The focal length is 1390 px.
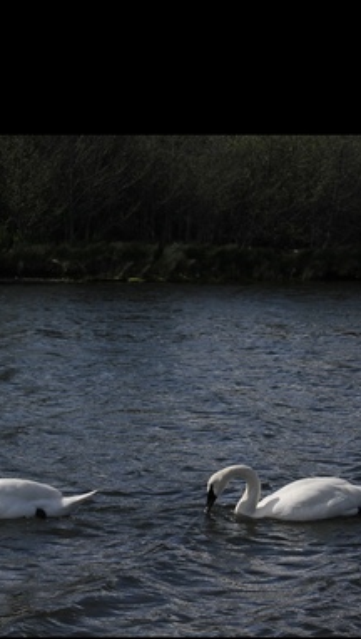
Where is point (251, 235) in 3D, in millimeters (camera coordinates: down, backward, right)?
(-2889, -48215, 2433)

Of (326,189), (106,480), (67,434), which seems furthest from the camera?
(326,189)

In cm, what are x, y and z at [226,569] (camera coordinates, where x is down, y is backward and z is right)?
(210, -1158, 39)

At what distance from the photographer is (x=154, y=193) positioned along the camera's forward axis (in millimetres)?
48617

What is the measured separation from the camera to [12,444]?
1727cm

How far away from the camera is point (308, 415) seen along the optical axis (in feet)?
65.1

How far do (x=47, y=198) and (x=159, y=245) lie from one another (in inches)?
211

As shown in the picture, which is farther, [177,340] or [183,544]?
[177,340]

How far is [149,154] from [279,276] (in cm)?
732

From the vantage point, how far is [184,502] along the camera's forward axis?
45.8 ft

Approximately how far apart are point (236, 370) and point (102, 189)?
78.3ft

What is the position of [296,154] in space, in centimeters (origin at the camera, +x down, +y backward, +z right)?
(-570, -4908, 402)

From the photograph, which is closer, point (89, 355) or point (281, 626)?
point (281, 626)

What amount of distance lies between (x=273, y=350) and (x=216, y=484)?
13.7 m

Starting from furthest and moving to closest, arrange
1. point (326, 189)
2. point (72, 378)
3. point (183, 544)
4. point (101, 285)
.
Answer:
point (326, 189) → point (101, 285) → point (72, 378) → point (183, 544)

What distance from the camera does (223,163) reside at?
157 feet

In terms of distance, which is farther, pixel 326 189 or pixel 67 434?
pixel 326 189

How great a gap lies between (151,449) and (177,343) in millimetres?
10879

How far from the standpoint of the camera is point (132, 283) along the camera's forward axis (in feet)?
134

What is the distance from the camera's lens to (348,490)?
43.2ft

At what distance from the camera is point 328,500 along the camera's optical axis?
13.1 m

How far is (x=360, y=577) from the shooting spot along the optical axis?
37.3ft

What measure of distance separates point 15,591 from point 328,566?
9.04ft
